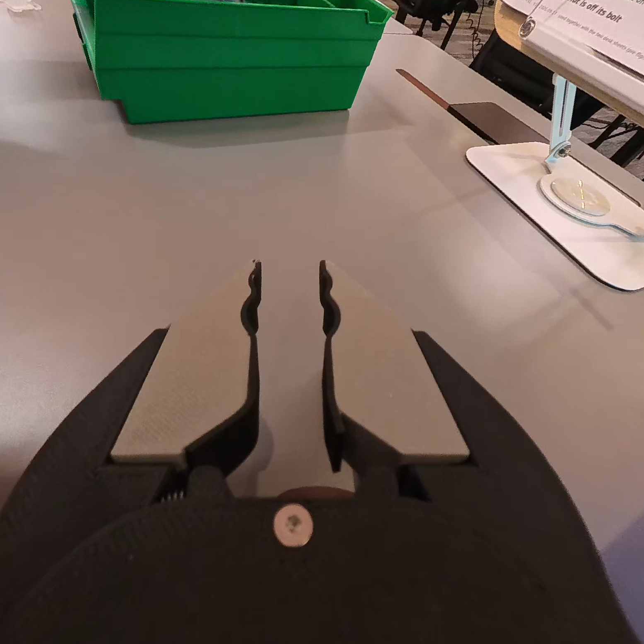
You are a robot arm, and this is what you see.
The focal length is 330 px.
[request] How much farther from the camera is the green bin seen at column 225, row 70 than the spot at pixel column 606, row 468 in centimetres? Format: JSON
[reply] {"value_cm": 6.5}
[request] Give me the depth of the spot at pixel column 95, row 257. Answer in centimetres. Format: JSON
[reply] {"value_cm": 21.3}
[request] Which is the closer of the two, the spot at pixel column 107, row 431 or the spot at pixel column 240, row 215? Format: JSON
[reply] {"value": "spot at pixel column 107, row 431"}
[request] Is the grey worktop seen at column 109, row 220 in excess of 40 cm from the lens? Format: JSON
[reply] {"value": false}
